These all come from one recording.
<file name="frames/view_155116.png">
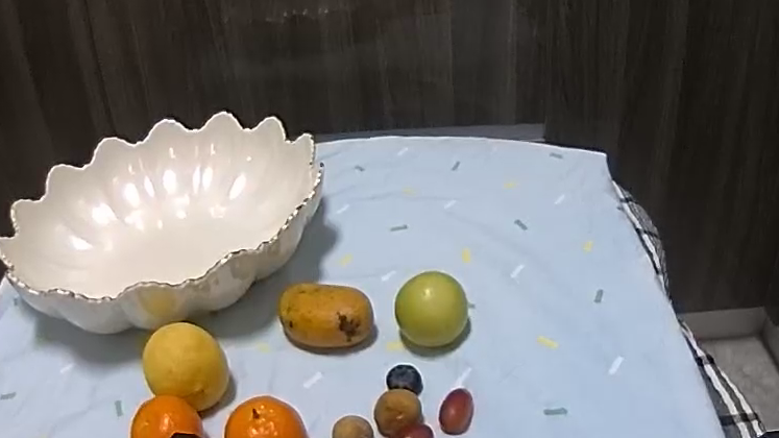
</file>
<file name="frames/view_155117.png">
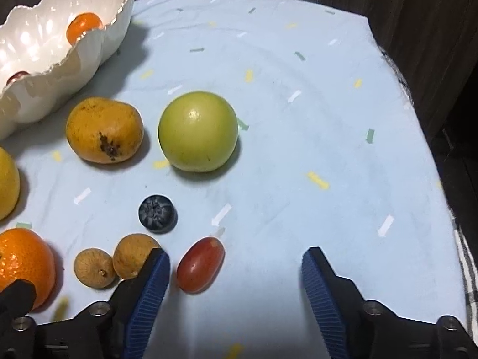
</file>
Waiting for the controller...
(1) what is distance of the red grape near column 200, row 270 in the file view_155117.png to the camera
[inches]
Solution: Somewhere near 5.1 in.
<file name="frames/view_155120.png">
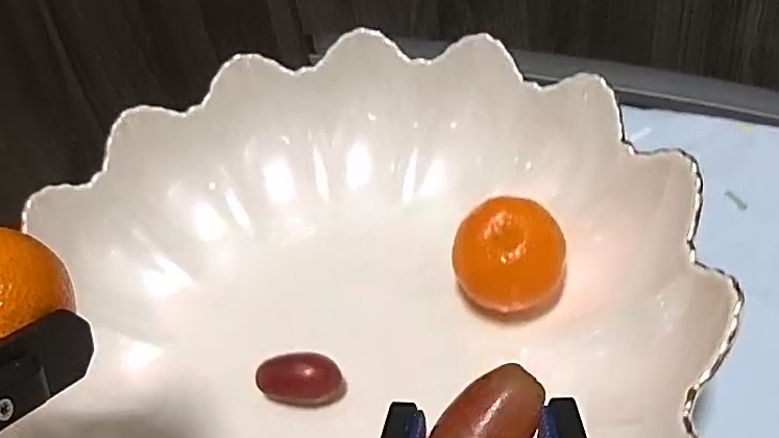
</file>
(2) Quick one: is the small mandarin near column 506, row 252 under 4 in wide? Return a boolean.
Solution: True
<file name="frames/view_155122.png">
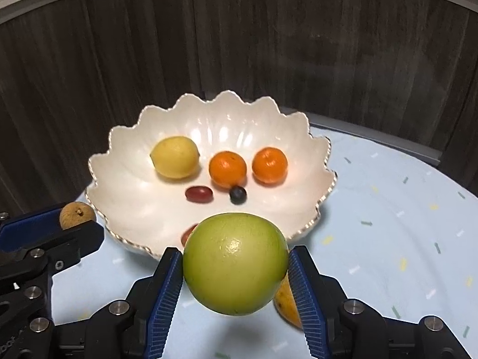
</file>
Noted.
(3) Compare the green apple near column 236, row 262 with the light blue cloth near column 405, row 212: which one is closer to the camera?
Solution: I'd say the green apple.
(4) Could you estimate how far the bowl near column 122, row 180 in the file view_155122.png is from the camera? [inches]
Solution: It's 13.3 in away.
